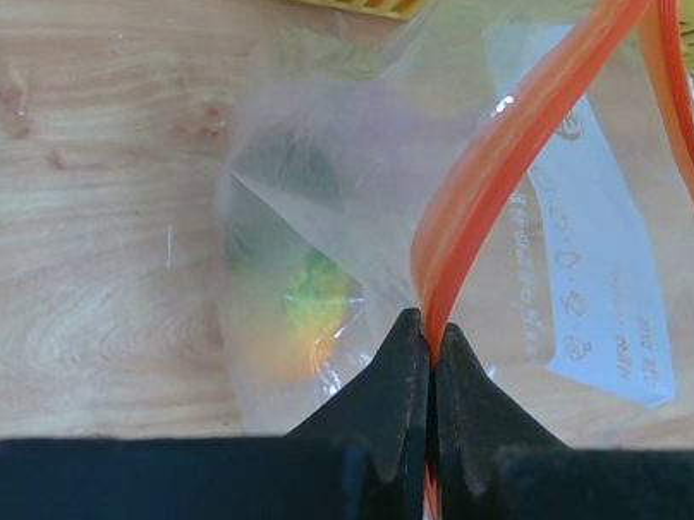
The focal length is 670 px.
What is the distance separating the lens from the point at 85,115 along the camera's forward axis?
1.138 feet

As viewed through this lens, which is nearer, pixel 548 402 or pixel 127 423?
pixel 127 423

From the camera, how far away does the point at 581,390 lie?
16.35 inches

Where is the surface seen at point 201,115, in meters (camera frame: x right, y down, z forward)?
(-0.074, -0.075, 0.359)

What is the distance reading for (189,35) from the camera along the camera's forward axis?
356 mm

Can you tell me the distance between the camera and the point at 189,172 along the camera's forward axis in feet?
1.176

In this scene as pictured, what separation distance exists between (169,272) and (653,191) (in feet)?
0.993

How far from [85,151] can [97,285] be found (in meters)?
0.066

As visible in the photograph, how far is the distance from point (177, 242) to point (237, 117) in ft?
0.238

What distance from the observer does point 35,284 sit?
345 mm

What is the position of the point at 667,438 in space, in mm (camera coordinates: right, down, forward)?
(217, 122, 431)

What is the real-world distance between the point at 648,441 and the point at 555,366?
3.59 inches

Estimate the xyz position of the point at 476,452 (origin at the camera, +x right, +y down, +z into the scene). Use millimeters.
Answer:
(15, 22, 76)

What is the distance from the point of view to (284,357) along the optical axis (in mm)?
361

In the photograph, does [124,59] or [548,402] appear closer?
[124,59]

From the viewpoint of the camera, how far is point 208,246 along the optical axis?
36.2 centimetres

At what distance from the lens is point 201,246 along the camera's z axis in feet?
1.185

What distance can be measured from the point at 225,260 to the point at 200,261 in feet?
0.042

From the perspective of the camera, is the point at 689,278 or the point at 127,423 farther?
the point at 689,278

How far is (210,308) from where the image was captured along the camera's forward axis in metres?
0.363
